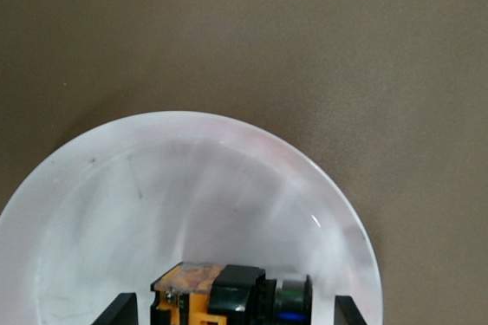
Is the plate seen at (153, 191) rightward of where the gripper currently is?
No
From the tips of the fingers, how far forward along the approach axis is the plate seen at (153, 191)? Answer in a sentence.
Looking down the gripper's axis, the fingertips are behind the plate seen at (153, 191) by 1 cm.
